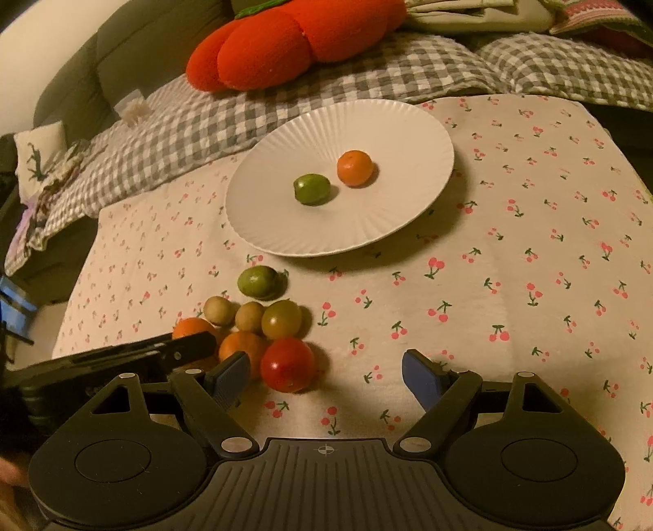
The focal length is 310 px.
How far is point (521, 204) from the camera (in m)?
0.215
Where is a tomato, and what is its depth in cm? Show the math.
Location: (288, 364)
Opposite edges: (288, 337), (288, 393)
Apparent span = 393 - 337 = 56 px
True span: about 3.7 cm
Distance = focal length * true span / apparent span = 310 * 3.7 / 56 = 20.5 cm
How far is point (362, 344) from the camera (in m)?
0.204
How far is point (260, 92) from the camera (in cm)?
36.6
